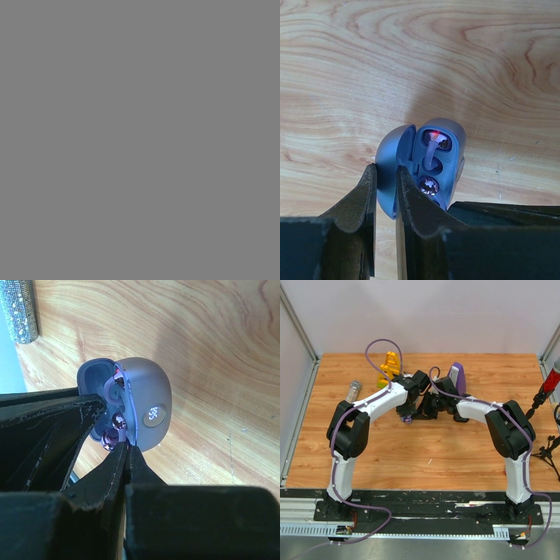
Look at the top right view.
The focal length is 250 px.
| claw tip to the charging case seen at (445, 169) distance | 1.3 in. |
